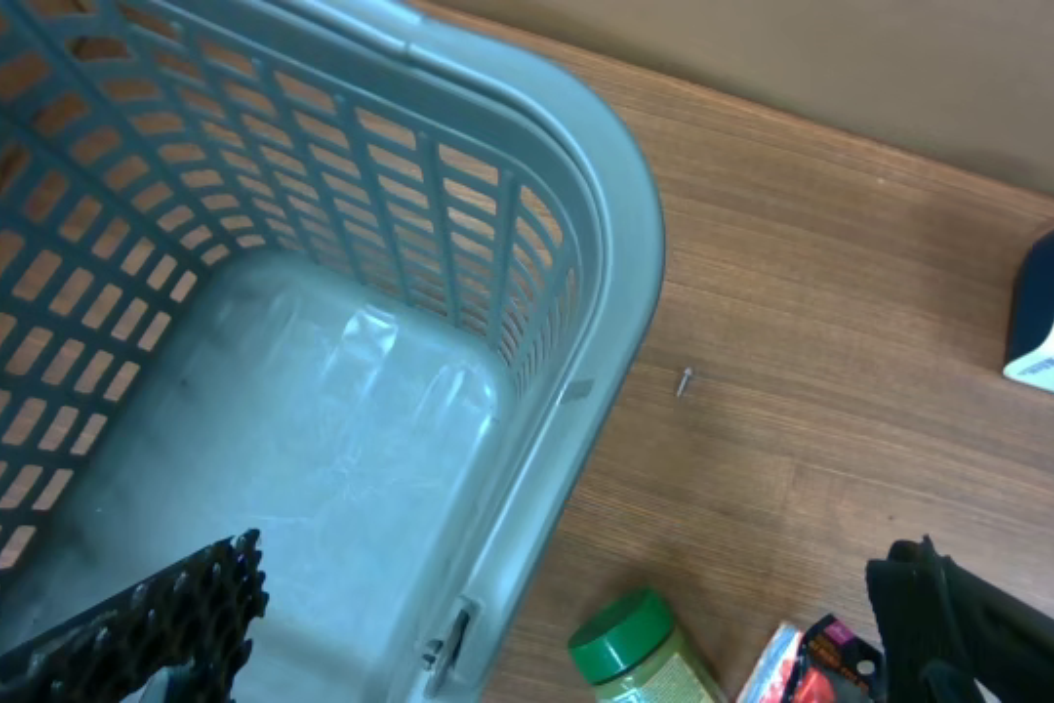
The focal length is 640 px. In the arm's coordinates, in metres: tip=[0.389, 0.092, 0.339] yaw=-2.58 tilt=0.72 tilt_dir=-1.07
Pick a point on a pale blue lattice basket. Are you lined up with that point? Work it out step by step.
Pale blue lattice basket: at (604, 196)
Going straight down, the gripper lands at: (545, 553)
Offset right in the picture ~ 0.016 m
Offset up in the picture ~ 0.103 m
Picture right, in the arm's axes = (cos(yaw), sin(yaw)) = (cos(-2.58), sin(-2.58)) = (-0.846, -0.533)
Picture up, in the arm's axes = (-sin(yaw), cos(yaw)) = (0.533, -0.846)
Move = offset right * picture right + offset up * picture up = 0.016 * (-0.846, -0.533) + 0.103 * (0.533, -0.846) = (0.041, -0.096) m
Goal = tip + move = (0.389, 0.092) + (0.041, -0.096) = (0.430, -0.004) m
Length of the move = sqrt(0.041**2 + (-0.096)**2) = 0.104 m
Lined up (within 0.02 m)? 0.104 >= 0.02, so no
